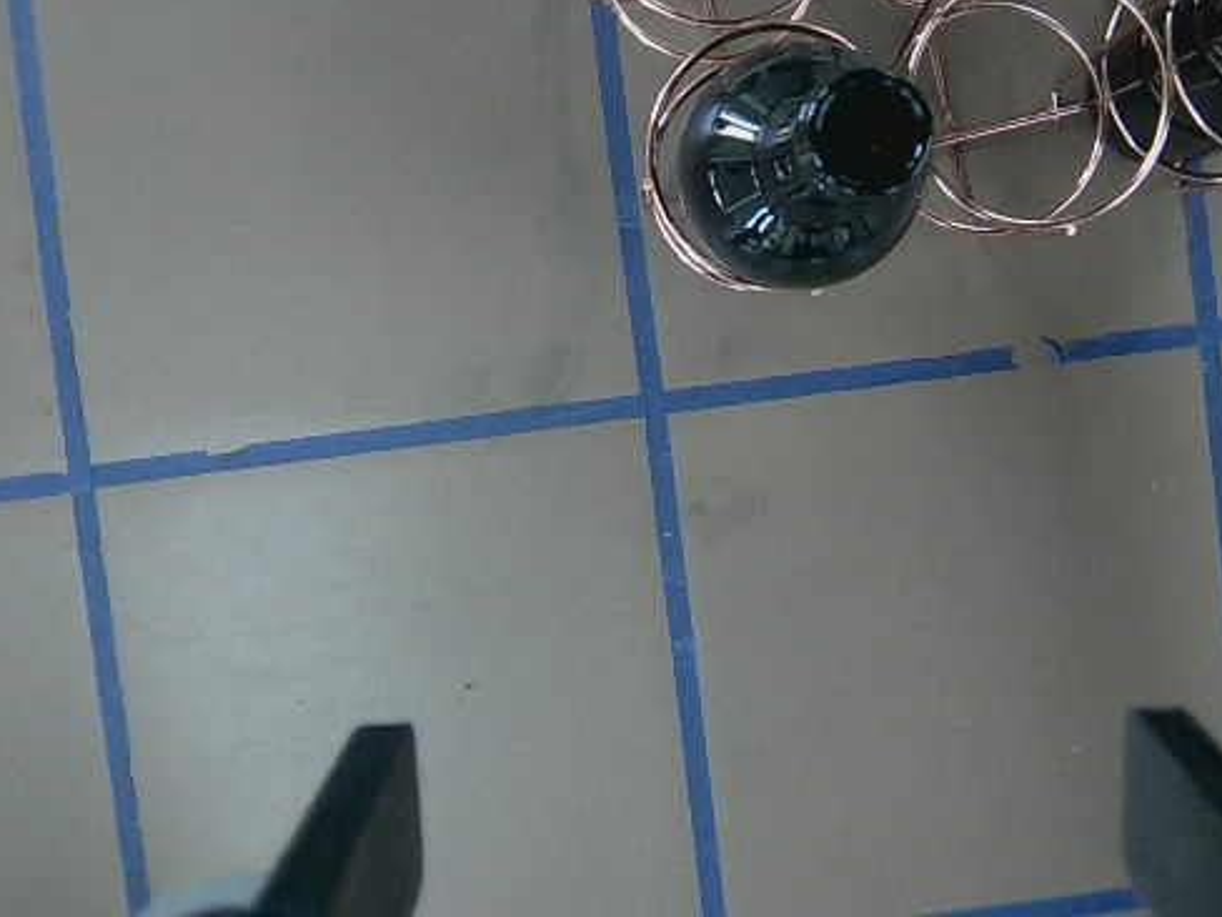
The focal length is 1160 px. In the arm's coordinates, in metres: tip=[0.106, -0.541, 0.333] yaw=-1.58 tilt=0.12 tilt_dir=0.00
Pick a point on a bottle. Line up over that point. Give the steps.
Bottle: at (802, 154)
Going straight down, the gripper lands at: (710, 477)
Gap right in the picture ≈ 0.015 m
Gap up in the picture ≈ 0.095 m
Picture right, in the arm's axes = (cos(yaw), sin(yaw)) = (cos(-1.58), sin(-1.58)) = (-0.009, -1.000)
Picture up, in the arm's axes = (-sin(yaw), cos(yaw)) = (1.000, -0.009)
Move = gap right × picture right + gap up × picture up = 0.015 × (-0.009, -1.000) + 0.095 × (1.000, -0.009) = (0.095, -0.016) m
New position = tip + move = (0.106, -0.541) + (0.095, -0.016) = (0.201, -0.557) m
Distance to move = √(0.095² + (-0.016)²) = 0.096 m
Lined up to begin with (within 0.02 m)? 0.096 ≥ 0.02, so no
